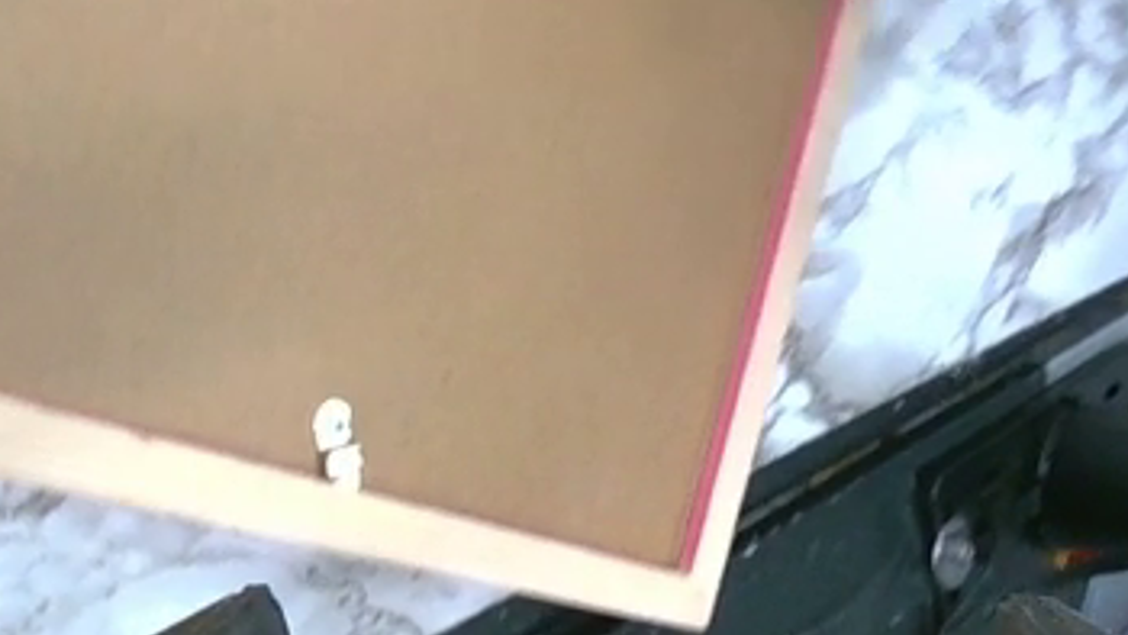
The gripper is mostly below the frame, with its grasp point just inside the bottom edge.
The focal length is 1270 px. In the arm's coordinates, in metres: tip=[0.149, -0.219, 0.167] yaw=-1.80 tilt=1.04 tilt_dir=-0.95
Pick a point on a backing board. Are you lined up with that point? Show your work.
Backing board: at (165, 66)
Spot straight below the gripper: (91, 482)
Error right in the image ~ 0.021 m
Error up in the image ~ 0.081 m
Image right, in the arm's axes = (cos(yaw), sin(yaw)) = (cos(-1.80), sin(-1.80)) = (-0.227, -0.974)
Image up, in the arm's axes = (-sin(yaw), cos(yaw)) = (0.974, -0.227)
Move = error right * image right + error up * image up = 0.021 * (-0.227, -0.974) + 0.081 * (0.974, -0.227) = (0.074, -0.039) m
Goal = tip + move = (0.149, -0.219) + (0.074, -0.039) = (0.223, -0.258) m
Length of the move = sqrt(0.074**2 + (-0.039)**2) = 0.084 m
Lined up (within 0.02 m)? 0.084 >= 0.02, so no
